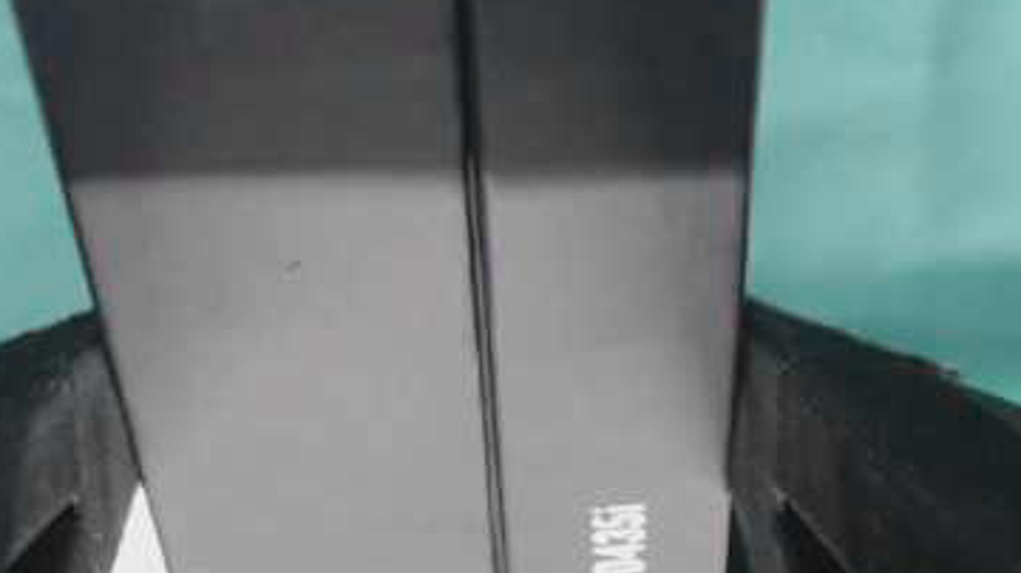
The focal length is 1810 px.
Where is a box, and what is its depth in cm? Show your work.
Location: (409, 313)
Opposite edges: (80, 246), (741, 246)
Size in pixels = 741 - 80 = 661 px
Actual size: about 4.9 cm
Depth = focal length * actual size / size in pixels = 1810 * 4.9 / 661 = 13.4 cm
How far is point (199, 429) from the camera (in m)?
0.147
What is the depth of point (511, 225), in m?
0.132
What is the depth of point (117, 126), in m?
0.124
